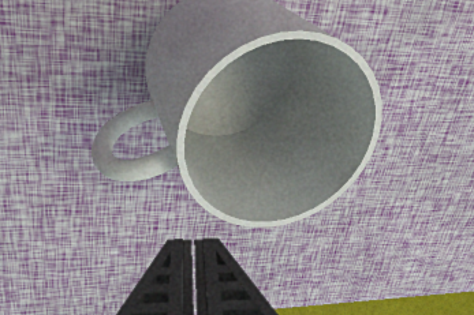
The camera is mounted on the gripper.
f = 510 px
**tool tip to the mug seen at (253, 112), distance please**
18.7 centimetres

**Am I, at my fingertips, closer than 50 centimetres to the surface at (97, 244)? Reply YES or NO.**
YES

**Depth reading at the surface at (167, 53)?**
23.9 centimetres

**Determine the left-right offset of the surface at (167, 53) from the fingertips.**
1.0 centimetres to the left

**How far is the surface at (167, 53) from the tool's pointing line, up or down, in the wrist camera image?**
2.3 centimetres up

